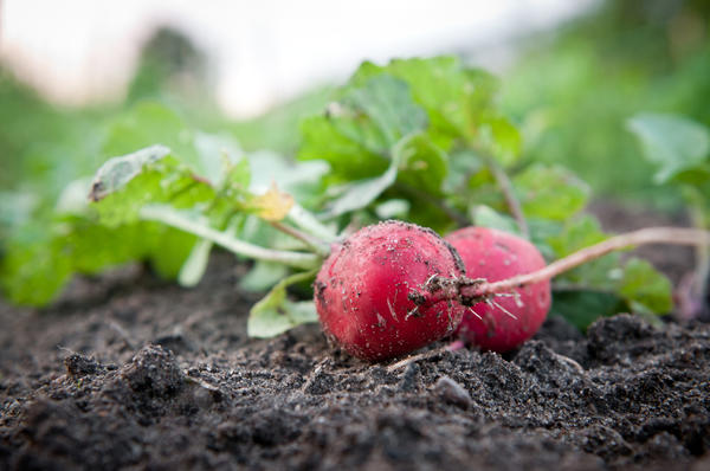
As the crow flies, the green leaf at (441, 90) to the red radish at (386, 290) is three inches.
